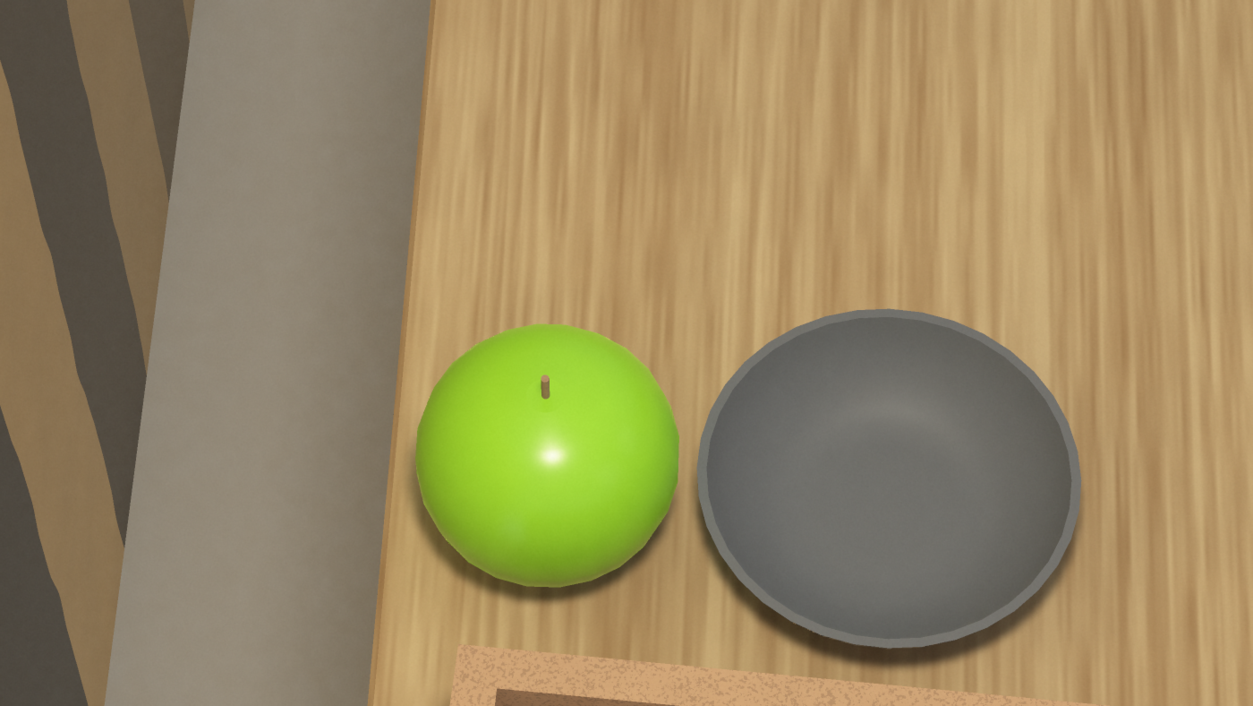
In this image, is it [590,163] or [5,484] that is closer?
[590,163]

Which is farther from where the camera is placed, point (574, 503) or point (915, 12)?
point (915, 12)

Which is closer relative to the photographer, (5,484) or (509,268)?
(509,268)

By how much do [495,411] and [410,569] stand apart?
0.079 metres

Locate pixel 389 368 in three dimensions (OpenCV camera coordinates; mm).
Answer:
(-127, 8, 1993)

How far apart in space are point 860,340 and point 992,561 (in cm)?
8.2

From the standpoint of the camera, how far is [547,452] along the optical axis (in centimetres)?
109.8

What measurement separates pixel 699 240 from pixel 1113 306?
0.137 m

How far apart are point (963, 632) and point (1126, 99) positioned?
0.734ft

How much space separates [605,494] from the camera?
3.617ft

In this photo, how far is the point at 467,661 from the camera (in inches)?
41.75

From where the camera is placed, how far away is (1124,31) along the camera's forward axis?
126.1cm

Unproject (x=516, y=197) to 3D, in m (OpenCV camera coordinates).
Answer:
(-0.036, -0.051, 1.227)

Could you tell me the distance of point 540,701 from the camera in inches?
41.76

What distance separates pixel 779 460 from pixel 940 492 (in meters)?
0.051

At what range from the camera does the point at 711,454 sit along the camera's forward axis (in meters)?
1.149

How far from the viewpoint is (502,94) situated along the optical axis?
1.248 m

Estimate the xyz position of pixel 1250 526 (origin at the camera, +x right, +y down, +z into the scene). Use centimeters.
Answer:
(19.6, 5.4, 116.7)

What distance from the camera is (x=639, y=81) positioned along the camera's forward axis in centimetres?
125.1

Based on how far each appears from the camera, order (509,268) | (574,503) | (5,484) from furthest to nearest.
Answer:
(5,484) → (509,268) → (574,503)

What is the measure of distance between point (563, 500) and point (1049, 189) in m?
0.227

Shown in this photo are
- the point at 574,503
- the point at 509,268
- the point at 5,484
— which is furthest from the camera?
the point at 5,484

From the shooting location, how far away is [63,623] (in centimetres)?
176.3
